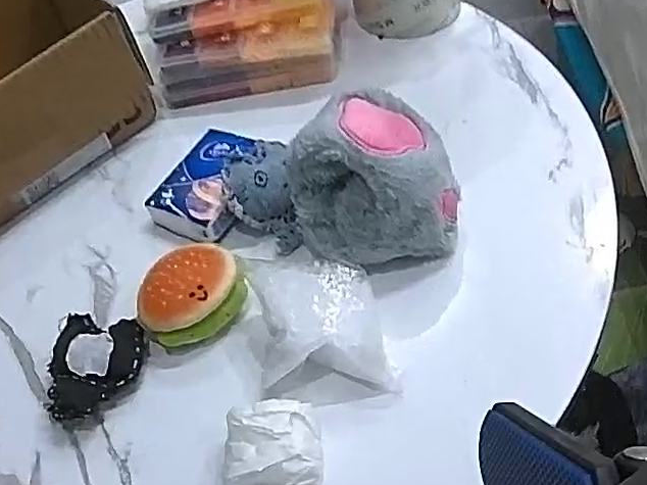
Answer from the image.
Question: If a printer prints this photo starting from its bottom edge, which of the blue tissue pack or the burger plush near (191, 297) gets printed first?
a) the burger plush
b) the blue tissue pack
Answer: a)

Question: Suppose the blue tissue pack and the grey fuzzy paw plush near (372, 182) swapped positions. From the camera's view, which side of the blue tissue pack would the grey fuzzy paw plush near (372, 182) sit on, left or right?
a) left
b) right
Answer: a)

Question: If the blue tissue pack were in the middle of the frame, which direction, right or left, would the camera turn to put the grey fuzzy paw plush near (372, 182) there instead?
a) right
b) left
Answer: a)

